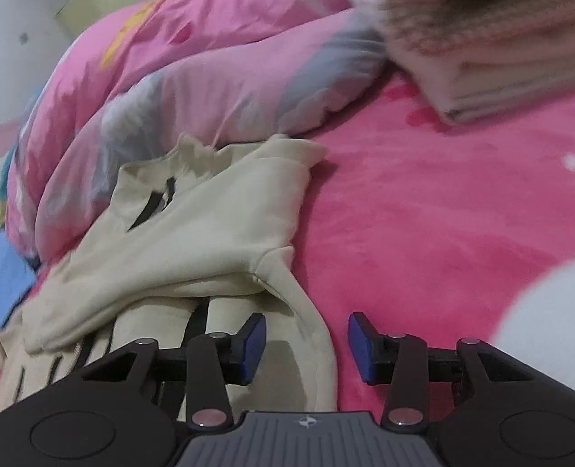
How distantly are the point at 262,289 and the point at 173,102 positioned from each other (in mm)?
350

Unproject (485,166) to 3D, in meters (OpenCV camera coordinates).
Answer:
(0.130, -0.045, 0.190)

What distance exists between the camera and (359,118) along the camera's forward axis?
34.7 cm

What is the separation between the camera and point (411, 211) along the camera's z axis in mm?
195

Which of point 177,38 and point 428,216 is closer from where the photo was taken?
point 428,216

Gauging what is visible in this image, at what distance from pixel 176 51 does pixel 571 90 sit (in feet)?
1.666

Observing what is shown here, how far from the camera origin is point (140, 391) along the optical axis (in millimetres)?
65

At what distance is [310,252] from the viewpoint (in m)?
0.211

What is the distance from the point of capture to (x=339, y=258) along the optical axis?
194 millimetres

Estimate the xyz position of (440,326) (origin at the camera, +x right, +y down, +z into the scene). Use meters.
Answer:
(0.066, 0.040, 0.130)

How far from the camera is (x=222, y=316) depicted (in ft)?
0.595

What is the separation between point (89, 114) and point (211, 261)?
506 mm

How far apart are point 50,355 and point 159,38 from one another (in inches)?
19.30

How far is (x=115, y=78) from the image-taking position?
1.579 feet

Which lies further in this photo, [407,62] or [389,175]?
[407,62]

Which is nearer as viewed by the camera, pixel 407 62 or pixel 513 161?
pixel 513 161

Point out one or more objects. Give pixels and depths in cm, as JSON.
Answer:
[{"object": "pink flowered fleece blanket", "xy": [469, 220], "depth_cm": 16.5}]

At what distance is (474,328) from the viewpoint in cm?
12.0
